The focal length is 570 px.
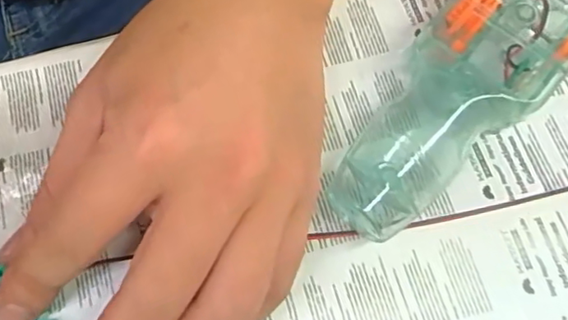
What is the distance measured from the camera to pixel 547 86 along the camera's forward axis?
21.4cm

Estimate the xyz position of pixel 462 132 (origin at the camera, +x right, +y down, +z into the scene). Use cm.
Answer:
(6.5, -1.1, 22.1)

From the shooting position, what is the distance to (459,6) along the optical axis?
22.6 centimetres

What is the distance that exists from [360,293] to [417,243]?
2.8 centimetres

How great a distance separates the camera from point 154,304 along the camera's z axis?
6.50 inches

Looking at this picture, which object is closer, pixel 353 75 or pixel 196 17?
pixel 196 17

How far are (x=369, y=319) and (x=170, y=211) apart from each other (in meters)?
0.090

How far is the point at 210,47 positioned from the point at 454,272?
0.400 ft

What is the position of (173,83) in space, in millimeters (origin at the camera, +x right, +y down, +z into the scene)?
(-32, -22, 161)

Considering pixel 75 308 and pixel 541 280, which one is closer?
pixel 75 308

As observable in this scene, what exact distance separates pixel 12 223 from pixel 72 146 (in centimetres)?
4.5

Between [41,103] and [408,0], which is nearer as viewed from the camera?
[41,103]

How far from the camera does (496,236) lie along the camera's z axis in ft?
0.742

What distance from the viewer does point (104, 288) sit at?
0.672 feet

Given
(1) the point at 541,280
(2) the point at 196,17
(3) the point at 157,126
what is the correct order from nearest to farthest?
(3) the point at 157,126 < (2) the point at 196,17 < (1) the point at 541,280

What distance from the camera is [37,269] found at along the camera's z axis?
6.81 inches

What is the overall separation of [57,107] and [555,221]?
0.197m

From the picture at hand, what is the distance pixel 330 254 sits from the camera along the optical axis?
8.59 inches

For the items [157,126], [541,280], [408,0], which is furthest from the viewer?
[408,0]

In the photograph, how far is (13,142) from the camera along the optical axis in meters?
0.214

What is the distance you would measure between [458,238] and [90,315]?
0.449ft

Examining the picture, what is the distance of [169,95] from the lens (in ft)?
0.519

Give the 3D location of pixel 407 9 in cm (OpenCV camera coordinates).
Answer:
(5.2, -6.6, 25.0)
